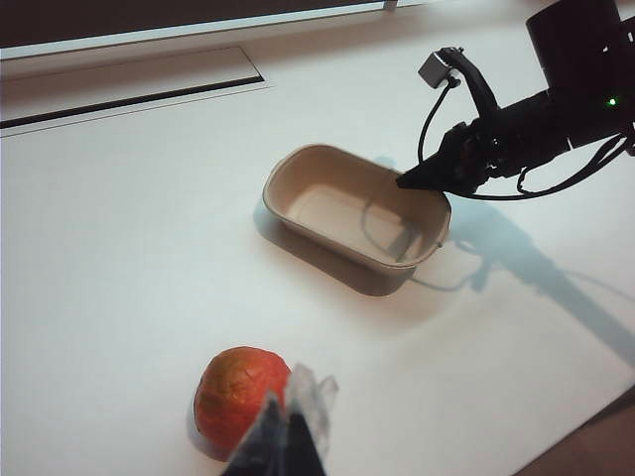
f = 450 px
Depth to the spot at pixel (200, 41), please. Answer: around 0.693 m
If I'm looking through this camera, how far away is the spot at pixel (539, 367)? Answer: around 0.436 m
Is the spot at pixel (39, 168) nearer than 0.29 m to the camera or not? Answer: no
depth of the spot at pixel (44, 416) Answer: around 0.348 m
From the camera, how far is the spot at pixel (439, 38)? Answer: around 0.808 m
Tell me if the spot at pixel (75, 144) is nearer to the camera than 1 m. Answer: yes
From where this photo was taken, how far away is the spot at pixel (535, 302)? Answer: around 0.483 m
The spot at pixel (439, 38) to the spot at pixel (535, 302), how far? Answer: around 0.538 m
